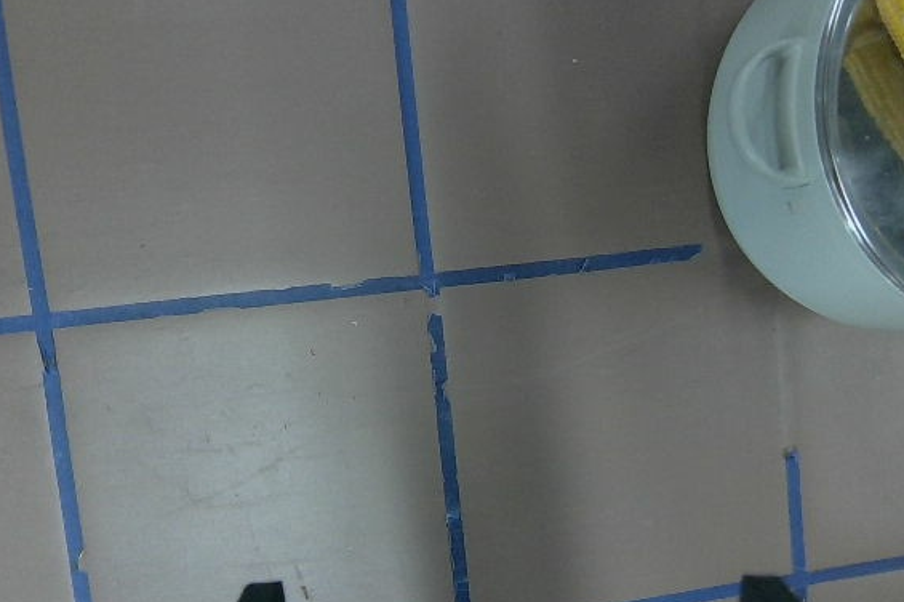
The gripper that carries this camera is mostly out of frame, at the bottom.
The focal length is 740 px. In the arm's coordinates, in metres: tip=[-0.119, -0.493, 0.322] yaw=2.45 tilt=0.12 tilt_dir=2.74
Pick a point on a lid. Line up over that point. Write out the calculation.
Lid: pixel (887, 148)
Spot straight below the gripper: (413, 382)
Gap right in the picture ≈ 0.296 m
Gap up in the picture ≈ 0.148 m
Picture right, in the arm's axes = (cos(yaw), sin(yaw)) = (cos(2.45), sin(2.45)) = (-0.770, 0.638)
Picture up, in the arm's axes = (-sin(yaw), cos(yaw)) = (-0.638, -0.770)
Move = gap right · picture right + gap up · picture up = 0.296 · (-0.770, 0.638) + 0.148 · (-0.638, -0.770) = (-0.322, 0.075) m
Goal = tip + move = (-0.119, -0.493) + (-0.322, 0.075) = (-0.441, -0.418) m
Distance to move = √((-0.322)² + 0.075²) = 0.331 m
Already lined up (within 0.02 m)? 0.331 ≥ 0.02, so no
